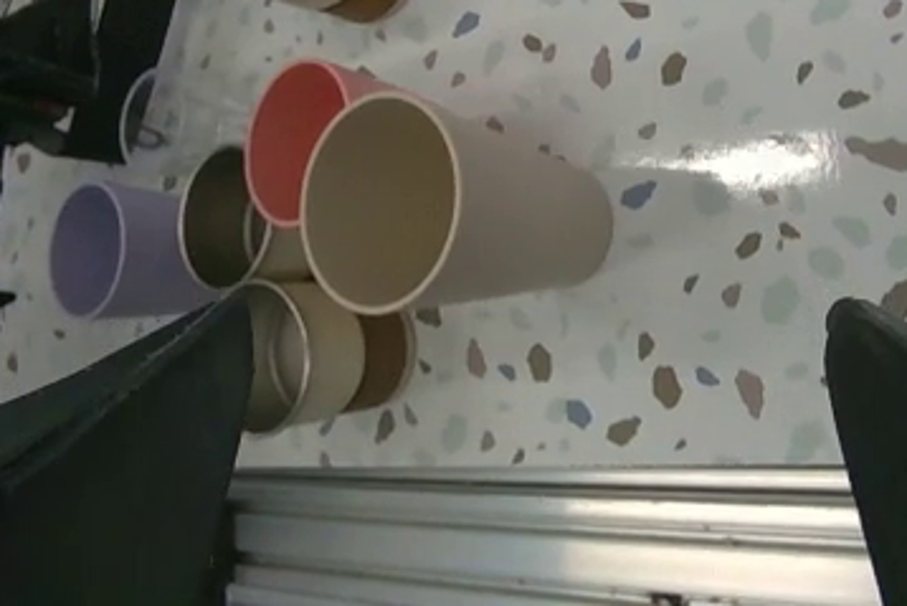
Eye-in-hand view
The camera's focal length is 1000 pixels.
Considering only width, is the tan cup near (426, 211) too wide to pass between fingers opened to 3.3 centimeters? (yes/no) Yes.
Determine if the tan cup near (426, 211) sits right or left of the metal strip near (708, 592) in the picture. Left.
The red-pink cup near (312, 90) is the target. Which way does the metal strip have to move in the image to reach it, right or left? Left.
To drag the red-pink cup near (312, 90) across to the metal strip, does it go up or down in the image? Down.
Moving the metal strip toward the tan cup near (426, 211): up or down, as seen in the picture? Up.
